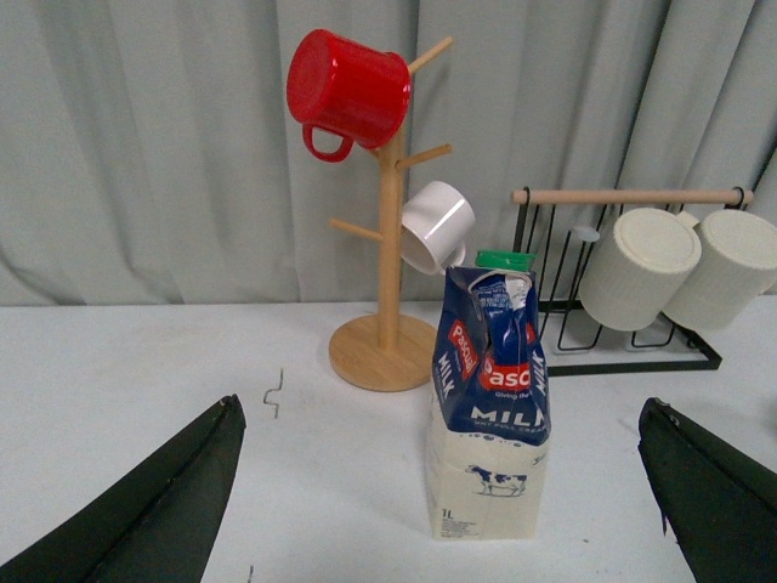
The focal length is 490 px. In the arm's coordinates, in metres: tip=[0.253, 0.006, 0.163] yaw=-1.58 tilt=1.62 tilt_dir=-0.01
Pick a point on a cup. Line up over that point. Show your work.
Cup: pixel (346, 88)
Going straight down, the gripper lands: below the image
Offset right in the image ≈ -0.040 m
Offset up in the image ≈ 0.279 m
Image right, in the arm's axes = (cos(yaw), sin(yaw)) = (cos(-1.58), sin(-1.58)) = (-0.009, -1.000)
Image up, in the arm's axes = (-sin(yaw), cos(yaw)) = (1.000, -0.009)
Move = offset right × image right + offset up × image up = -0.040 × (-0.009, -1.000) + 0.279 × (1.000, -0.009) = (0.279, 0.037) m
New position = tip + move = (0.253, 0.006) + (0.279, 0.037) = (0.532, 0.043) m
Length of the move = √(0.279² + 0.037²) = 0.281 m
Lined up to begin with (within 0.02 m)? 0.281 ≥ 0.02, so no
